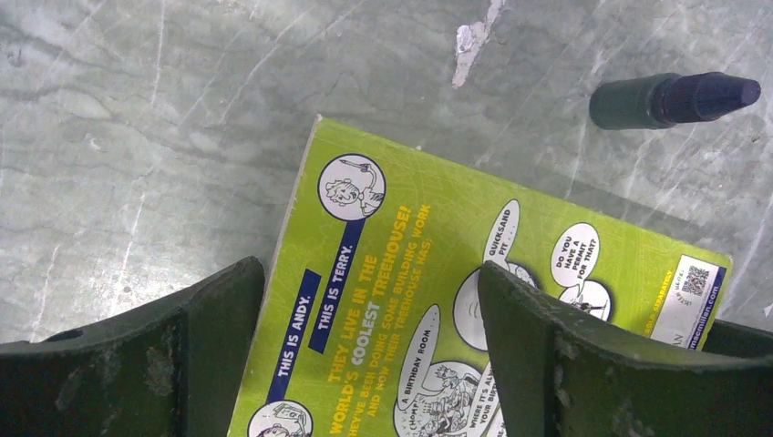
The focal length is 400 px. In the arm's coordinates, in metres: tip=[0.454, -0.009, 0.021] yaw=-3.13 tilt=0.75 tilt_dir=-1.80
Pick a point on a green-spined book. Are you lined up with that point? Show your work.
Green-spined book: at (368, 366)
Going straight down, the gripper lands at: (369, 266)
Offset right in the image ≈ -0.002 m
Offset up in the image ≈ -0.036 m
Image right, in the arm's axes = (cos(yaw), sin(yaw)) = (cos(-3.13), sin(-3.13)) = (-1.000, -0.012)
Image up, in the arm's axes = (-sin(yaw), cos(yaw)) = (0.012, -1.000)
Move = offset right × image right + offset up × image up = -0.002 × (-1.000, -0.012) + (-0.036) × (0.012, -1.000) = (0.002, 0.036) m
New position = tip + move = (0.454, -0.009) + (0.002, 0.036) = (0.456, 0.027) m
Distance to move = √(0.002² + 0.036²) = 0.036 m
Lined up (within 0.02 m)? 0.036 ≥ 0.02, so no
